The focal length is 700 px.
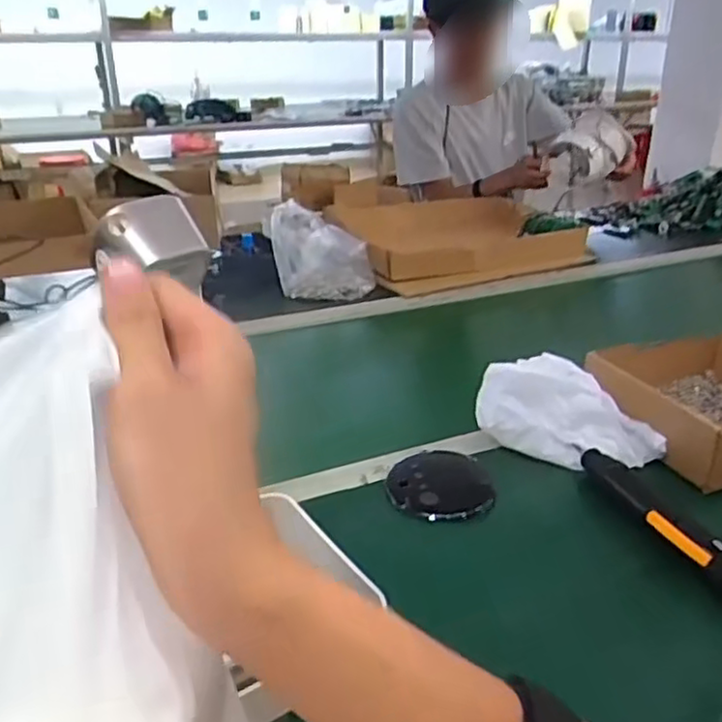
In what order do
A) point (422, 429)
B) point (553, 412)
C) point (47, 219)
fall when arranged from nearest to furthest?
point (553, 412), point (422, 429), point (47, 219)

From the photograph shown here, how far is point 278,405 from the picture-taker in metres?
1.180

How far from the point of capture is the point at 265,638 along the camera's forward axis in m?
0.240

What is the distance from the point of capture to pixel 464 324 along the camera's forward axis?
6.555ft

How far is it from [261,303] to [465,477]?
2.148 feet

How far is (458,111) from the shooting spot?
5.612 feet

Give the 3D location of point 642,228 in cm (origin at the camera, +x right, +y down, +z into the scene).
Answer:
(61.7, -29.0, 153.0)

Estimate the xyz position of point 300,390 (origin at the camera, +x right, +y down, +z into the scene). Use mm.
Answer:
(-103, 50, 1183)

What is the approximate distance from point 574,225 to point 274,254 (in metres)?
0.569

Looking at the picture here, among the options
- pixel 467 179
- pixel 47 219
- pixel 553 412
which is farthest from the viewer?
pixel 47 219

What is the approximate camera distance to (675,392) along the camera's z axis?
839mm

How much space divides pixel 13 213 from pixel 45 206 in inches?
4.28

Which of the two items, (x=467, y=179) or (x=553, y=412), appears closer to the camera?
(x=553, y=412)

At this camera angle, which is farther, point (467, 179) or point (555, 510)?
point (467, 179)

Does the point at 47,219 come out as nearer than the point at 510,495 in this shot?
No

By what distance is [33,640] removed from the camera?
0.220m

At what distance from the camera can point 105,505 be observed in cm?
23.5

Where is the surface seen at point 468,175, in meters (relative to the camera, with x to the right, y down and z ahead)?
(0.268, -0.460, 1.733)

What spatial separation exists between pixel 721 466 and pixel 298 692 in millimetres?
530

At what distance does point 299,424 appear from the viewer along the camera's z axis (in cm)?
118.9

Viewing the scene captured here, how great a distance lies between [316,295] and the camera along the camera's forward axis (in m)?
1.154

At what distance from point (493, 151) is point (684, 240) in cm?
50.7

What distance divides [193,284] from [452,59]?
3.079 ft
